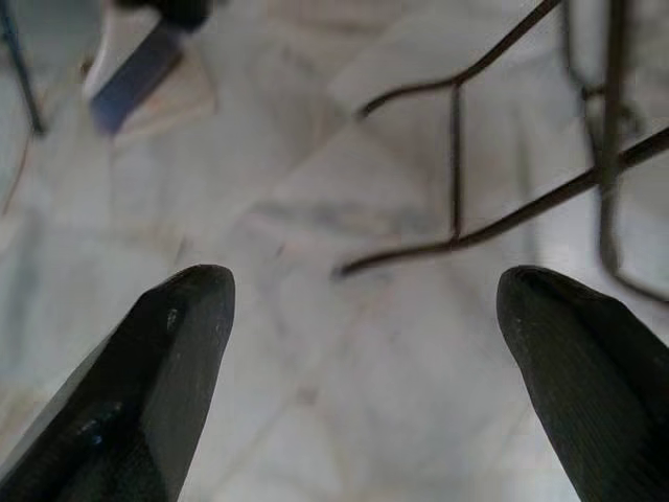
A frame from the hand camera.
[INFO] point [160, 187] depth (millimeters): 913
[INFO] est. distance point [326, 107] to point [40, 224] (millimeters): 677
[INFO] point [326, 107] camera distance (millimeters): 1029
